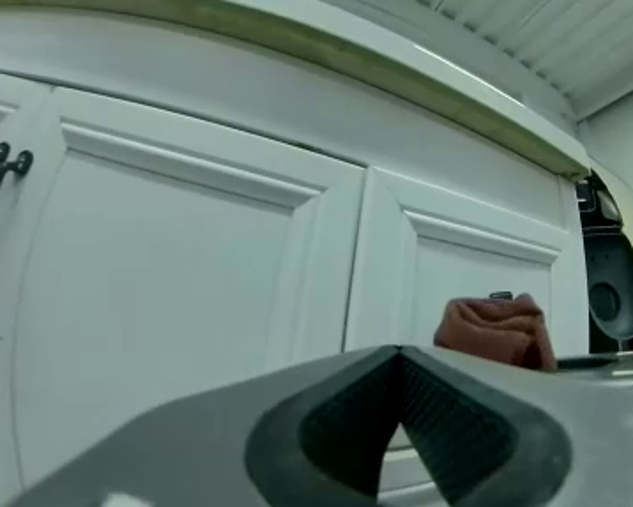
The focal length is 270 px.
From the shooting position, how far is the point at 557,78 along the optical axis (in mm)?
1545

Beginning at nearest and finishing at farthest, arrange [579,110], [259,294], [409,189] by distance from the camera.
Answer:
[259,294] < [409,189] < [579,110]

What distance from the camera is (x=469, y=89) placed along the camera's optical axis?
21.1cm

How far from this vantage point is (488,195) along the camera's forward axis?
238 millimetres

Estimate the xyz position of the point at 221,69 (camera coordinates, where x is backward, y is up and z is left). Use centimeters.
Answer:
(-20.3, 15.5, 9.1)

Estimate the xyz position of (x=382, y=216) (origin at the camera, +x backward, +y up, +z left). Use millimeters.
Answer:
(-206, 29, -52)

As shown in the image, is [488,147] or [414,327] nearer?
[414,327]

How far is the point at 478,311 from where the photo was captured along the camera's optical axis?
0.140 metres

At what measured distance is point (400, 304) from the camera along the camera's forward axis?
7.89 inches

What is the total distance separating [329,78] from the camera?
8.75 inches

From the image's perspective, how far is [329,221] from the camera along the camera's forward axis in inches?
7.93

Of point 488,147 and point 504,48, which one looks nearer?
point 488,147

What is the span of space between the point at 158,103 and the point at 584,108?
11.396ft

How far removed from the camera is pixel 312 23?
18.5cm

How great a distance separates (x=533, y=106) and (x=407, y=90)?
261.2cm

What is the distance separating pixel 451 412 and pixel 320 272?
133 millimetres

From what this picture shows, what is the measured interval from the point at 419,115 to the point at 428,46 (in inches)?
88.02

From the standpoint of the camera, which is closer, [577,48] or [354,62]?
[354,62]

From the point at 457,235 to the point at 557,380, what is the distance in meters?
0.176

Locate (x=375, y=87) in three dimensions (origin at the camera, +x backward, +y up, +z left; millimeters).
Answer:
(-231, 168, -53)

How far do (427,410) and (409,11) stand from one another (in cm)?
250.7

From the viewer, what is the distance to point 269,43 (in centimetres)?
20.8

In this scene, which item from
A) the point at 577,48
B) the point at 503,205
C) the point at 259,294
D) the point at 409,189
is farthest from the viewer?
the point at 577,48
